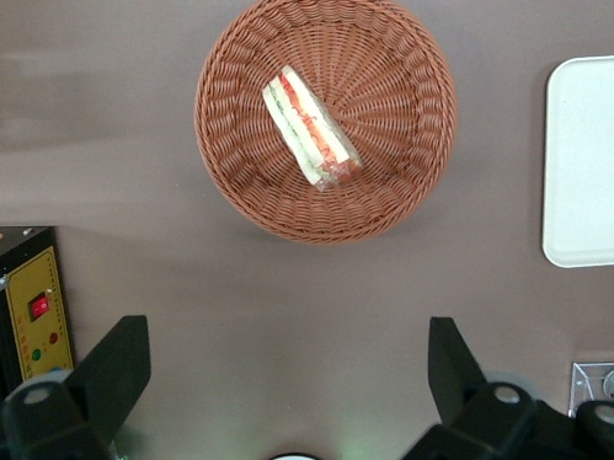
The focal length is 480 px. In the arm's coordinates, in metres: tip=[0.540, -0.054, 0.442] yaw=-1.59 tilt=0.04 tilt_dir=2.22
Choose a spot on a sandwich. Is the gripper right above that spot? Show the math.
Sandwich: pixel (326, 155)
Going straight down, the gripper lands at: (324, 162)
Gap right in the image ≈ 0.003 m
Gap up in the image ≈ 0.007 m
Image right, in the arm's axes = (cos(yaw), sin(yaw)) = (cos(-1.59), sin(-1.59)) = (-0.019, -1.000)
Image up, in the arm's axes = (-sin(yaw), cos(yaw)) = (1.000, -0.019)
Move = gap right × image right + gap up × image up = 0.003 × (-0.019, -1.000) + 0.007 × (1.000, -0.019) = (0.007, -0.003) m
New position = tip + move = (0.540, -0.054) + (0.007, -0.003) = (0.547, -0.057) m
Length of the move = √(0.007² + (-0.003)²) = 0.008 m
Lined up (within 0.02 m)? 0.008 < 0.02, so yes
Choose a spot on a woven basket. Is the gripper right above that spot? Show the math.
Woven basket: pixel (364, 54)
Going straight down, the gripper lands at: (324, 162)
Gap right in the image ≈ 0.045 m
Gap up in the image ≈ 0.110 m
Image right, in the arm's axes = (cos(yaw), sin(yaw)) = (cos(-1.59), sin(-1.59)) = (-0.019, -1.000)
Image up, in the arm's axes = (-sin(yaw), cos(yaw)) = (1.000, -0.019)
Move = gap right × image right + gap up × image up = 0.045 × (-0.019, -1.000) + 0.110 × (1.000, -0.019) = (0.109, -0.047) m
New position = tip + move = (0.540, -0.054) + (0.109, -0.047) = (0.649, -0.101) m
Length of the move = √(0.109² + (-0.047)²) = 0.119 m
Lined up (within 0.02 m)? 0.119 ≥ 0.02, so no
